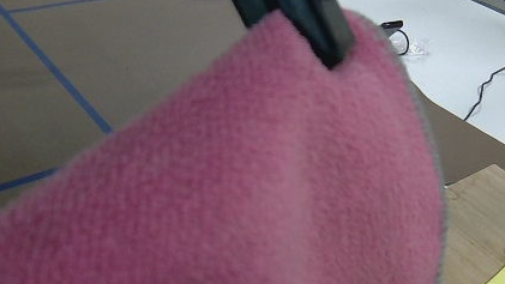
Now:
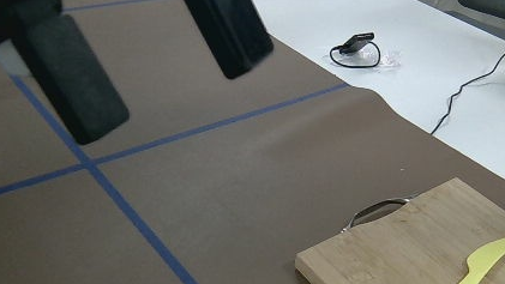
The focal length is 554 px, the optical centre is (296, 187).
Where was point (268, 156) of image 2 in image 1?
hidden
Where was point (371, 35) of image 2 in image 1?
[400, 23]
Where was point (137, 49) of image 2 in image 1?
[169, 37]
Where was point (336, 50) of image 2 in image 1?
hidden
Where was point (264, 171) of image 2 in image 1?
hidden
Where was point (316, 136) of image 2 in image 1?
hidden
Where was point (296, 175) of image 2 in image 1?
hidden
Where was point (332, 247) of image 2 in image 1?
hidden
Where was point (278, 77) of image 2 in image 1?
hidden
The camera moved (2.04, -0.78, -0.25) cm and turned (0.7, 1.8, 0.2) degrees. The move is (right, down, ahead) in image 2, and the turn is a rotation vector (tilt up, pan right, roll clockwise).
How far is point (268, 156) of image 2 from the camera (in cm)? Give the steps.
In image 1: hidden, so can't triangulate
Depth ≈ 64.7 cm
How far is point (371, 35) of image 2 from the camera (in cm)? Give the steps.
In image 1: (400, 23)
Lens distortion: small
Without the rotation = (400, 23) rotated by (-0.7, -1.8, -0.2) degrees = (381, 31)
Disparity in x = 381 − 371 = 10 px
Pixels from centre = 381 − 296 = 85 px
Depth = (focal length × move right − pixels from centre × move ahead) ÷ disparity = (554 × 2.04 − 85 × (-0.25)) ÷ 10 = (1130.16 − (-21.25)) ÷ 10 = 1151.41 ÷ 10 = 115.1 cm
